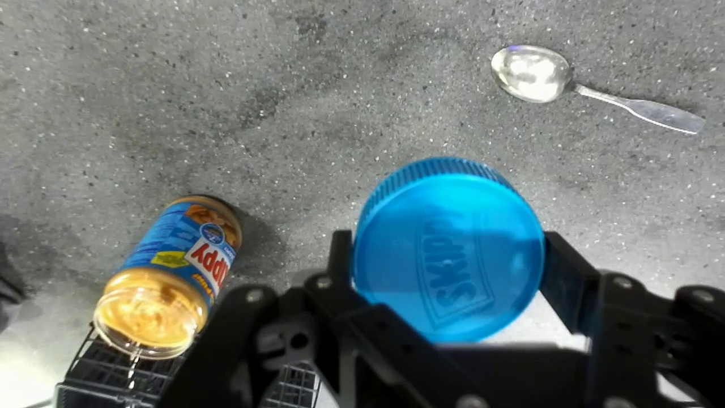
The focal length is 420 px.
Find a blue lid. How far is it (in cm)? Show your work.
Position in the image: (451, 243)
Endpoints: (370, 196), (531, 300)
Size in pixels = √((531 − 370)² + (300 − 196)²) = 192 px
Actual size ≈ 7.2 cm
Depth = focal length × actual size / size in pixels = 420 × 7.2 / 192 = 15.8 cm
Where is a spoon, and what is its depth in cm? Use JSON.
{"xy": [532, 74], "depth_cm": 30.0}
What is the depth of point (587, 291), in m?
0.129
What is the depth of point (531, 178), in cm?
35.2
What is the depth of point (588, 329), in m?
0.127
